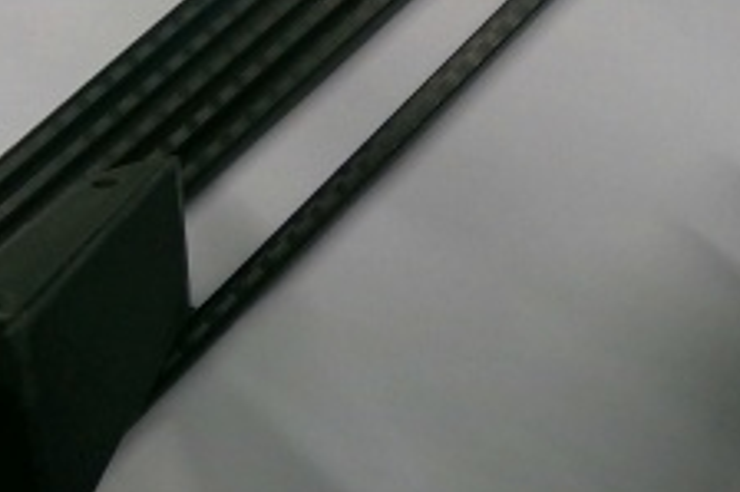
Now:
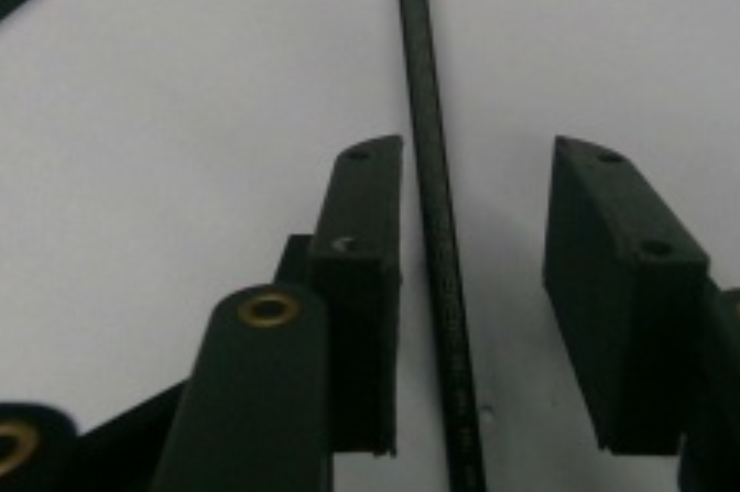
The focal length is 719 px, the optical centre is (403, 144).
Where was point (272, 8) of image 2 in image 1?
out of view
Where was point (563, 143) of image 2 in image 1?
on the gripper
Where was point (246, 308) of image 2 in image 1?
on the gripper
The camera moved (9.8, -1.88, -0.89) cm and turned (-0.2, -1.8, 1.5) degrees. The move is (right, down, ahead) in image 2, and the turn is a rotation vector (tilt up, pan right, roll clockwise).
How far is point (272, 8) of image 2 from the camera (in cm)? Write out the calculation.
Match in image 1: out of view, so can't triangulate
Estimated depth ≈ 13.9 cm
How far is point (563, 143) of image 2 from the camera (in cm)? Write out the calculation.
Match in image 1: it moves with the camera, so can't triangulate
Estimated depth ≈ 9.6 cm
